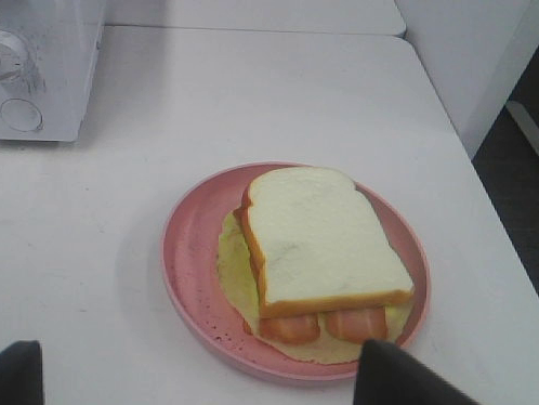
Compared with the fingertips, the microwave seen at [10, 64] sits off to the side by 144 mm left.
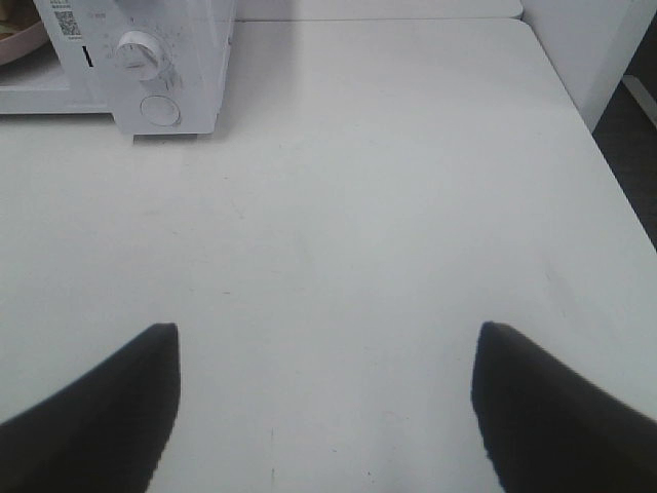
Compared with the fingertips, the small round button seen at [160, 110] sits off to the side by 151 mm left.
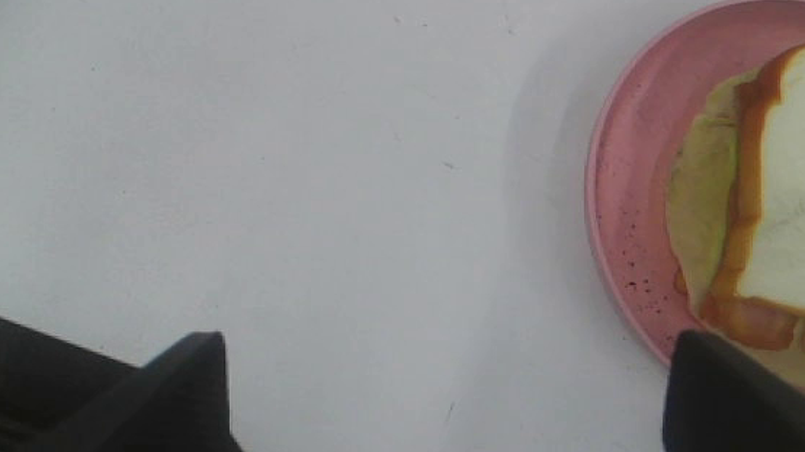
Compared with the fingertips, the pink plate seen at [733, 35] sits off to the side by 148 mm right.
